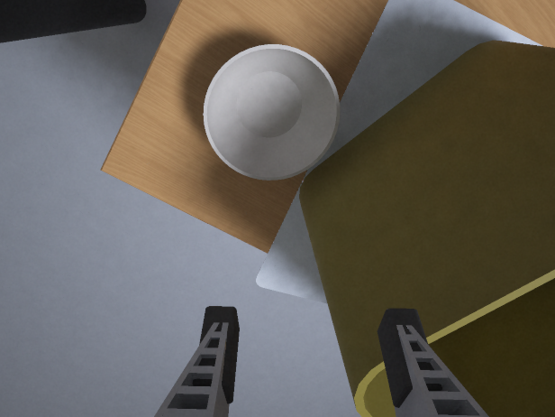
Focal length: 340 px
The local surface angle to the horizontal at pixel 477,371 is 90 degrees.
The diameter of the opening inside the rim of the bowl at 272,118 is 127mm.
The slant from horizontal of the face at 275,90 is 0 degrees.
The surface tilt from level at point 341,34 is 0 degrees.
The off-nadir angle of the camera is 31 degrees.
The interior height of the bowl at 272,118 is 50mm.
